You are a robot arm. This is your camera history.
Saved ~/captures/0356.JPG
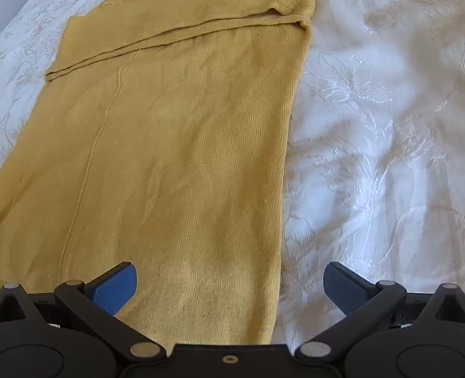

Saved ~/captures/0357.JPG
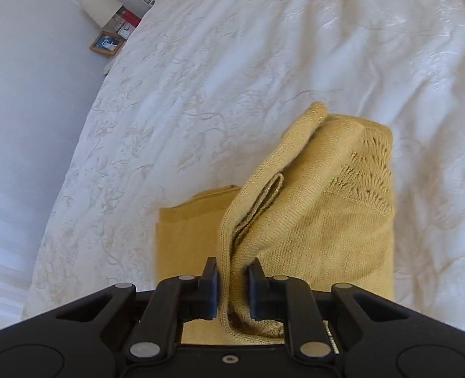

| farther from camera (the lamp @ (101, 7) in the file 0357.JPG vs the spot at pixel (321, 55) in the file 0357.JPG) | the lamp @ (101, 7) in the file 0357.JPG |
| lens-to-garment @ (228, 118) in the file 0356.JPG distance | 221mm |
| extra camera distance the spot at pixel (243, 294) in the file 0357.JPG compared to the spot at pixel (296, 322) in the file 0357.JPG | 56mm |
